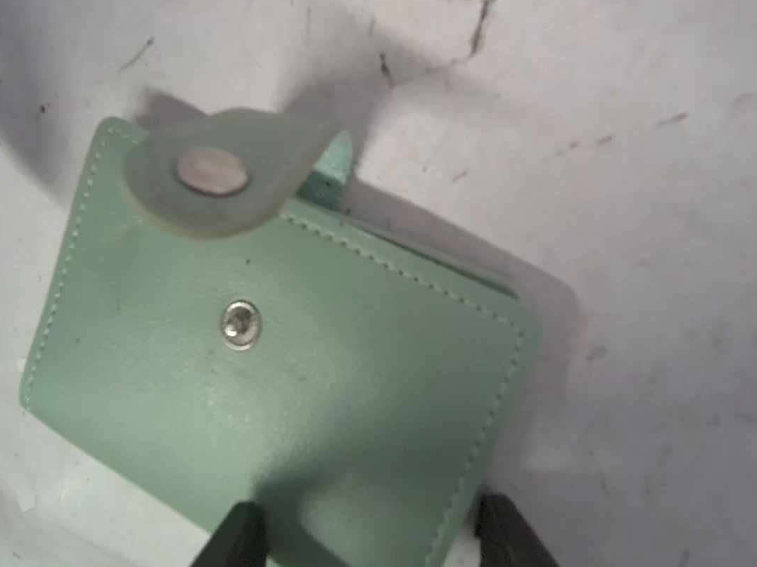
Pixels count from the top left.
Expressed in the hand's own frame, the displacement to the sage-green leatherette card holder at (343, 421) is 0.005m to the left, 0.021m up and 0.006m forward.
